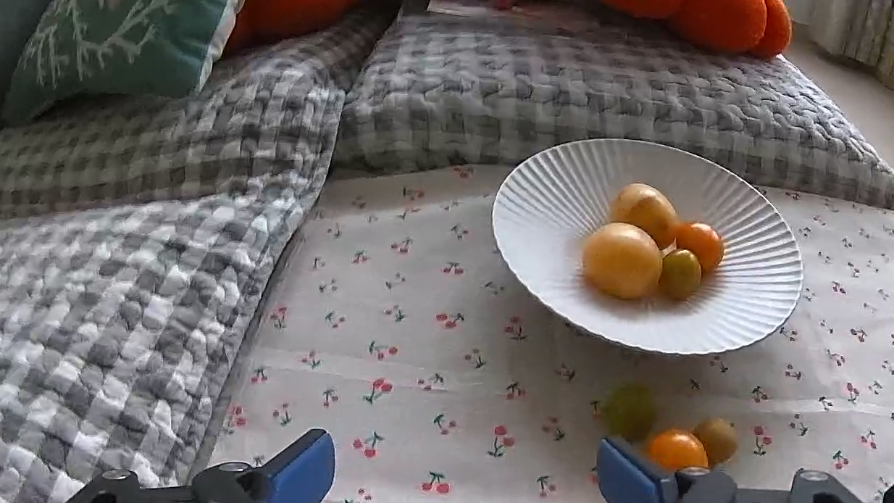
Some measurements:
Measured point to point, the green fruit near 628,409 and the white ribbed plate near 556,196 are 17.0 centimeters apart.
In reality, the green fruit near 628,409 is 2.8 centimeters wide.
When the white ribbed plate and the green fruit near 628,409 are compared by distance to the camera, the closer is the green fruit.
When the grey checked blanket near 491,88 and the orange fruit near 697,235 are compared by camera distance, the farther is the grey checked blanket.
